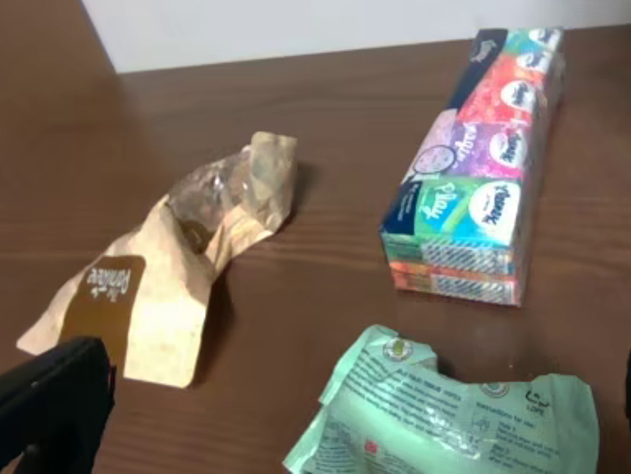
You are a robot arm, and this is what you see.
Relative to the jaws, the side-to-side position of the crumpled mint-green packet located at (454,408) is 33 millimetres right.
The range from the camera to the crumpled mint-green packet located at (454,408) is 196 millimetres.
